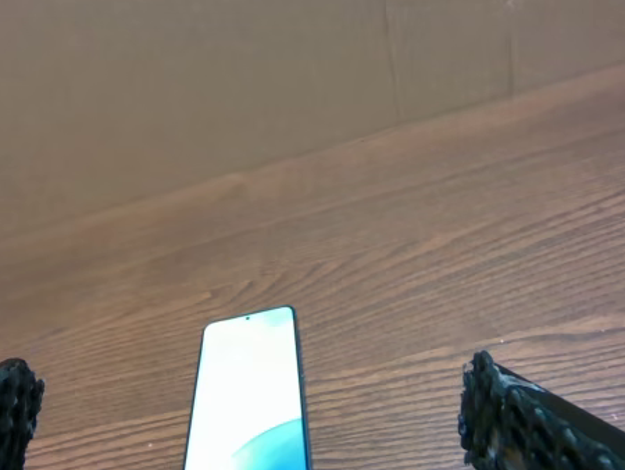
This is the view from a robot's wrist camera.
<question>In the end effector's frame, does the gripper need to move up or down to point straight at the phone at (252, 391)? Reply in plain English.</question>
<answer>In gripper coordinates, pointing straight at the phone at (252, 391) requires the gripper to move down.</answer>
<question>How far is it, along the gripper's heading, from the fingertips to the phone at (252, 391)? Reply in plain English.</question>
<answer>Counting only the direction the gripper points, the phone at (252, 391) is ahead of the jaw tips by 146 mm.</answer>
